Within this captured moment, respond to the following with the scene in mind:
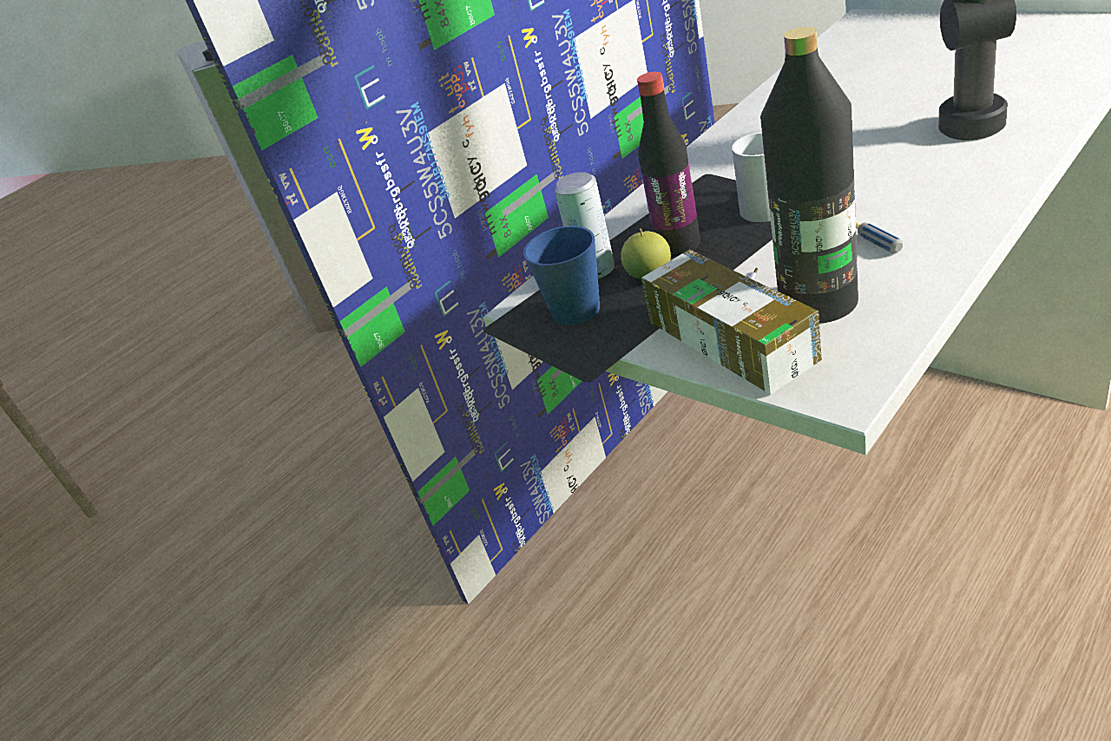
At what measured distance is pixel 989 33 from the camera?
1.176 meters

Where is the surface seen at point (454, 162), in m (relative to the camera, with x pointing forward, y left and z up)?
(1.557, 0.172, 0.353)

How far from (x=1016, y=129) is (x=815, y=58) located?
540mm

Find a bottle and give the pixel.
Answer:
(811, 181)

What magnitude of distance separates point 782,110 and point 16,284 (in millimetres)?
3738

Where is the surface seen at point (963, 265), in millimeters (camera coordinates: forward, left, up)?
(1044, -465, 120)

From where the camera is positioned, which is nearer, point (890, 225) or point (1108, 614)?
point (890, 225)

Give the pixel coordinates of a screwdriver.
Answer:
[879, 237]

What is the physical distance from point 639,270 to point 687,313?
0.153m

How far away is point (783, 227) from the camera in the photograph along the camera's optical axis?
0.966m

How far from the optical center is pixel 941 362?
6.897 ft

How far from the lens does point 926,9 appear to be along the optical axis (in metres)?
1.651

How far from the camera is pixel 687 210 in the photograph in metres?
1.163

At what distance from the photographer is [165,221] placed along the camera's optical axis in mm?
3896

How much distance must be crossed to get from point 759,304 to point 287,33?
0.770 meters

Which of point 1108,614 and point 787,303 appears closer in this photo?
point 787,303

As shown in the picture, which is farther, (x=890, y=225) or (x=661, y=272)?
(x=890, y=225)

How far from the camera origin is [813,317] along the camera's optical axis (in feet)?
3.057

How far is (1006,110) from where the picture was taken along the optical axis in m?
1.245
